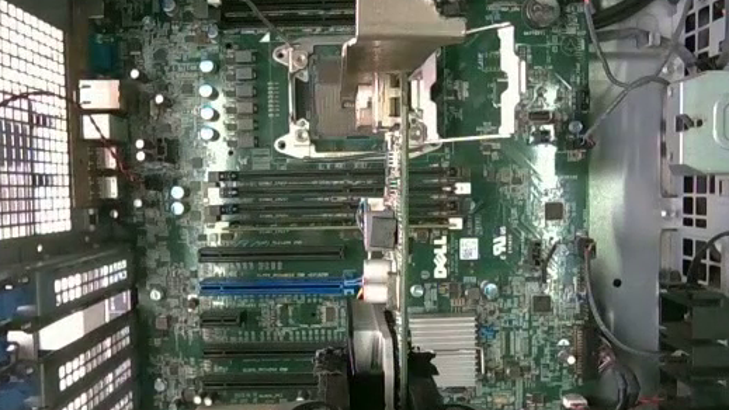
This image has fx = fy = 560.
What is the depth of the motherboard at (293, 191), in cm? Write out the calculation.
True span ~ 28.5 cm
Endpoints: (128, 195), (586, 184)
Span in pixels = sqrt((586 - 128)**2 + (195 - 184)**2) = 458 px
Depth = focal length * true span / span in pixels = 560 * 28.5 / 458 = 34.8 cm
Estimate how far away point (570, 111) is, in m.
0.339
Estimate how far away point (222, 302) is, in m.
0.349
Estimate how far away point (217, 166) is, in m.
0.345
